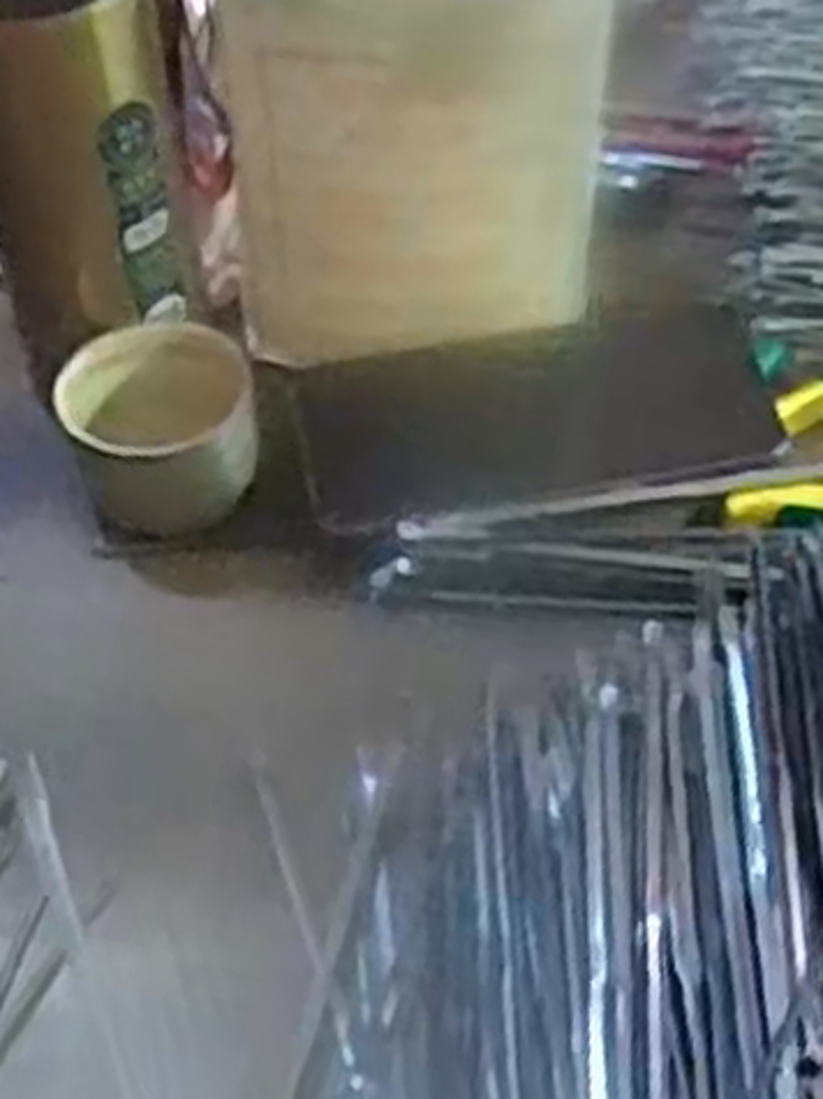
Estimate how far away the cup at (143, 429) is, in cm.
58.4
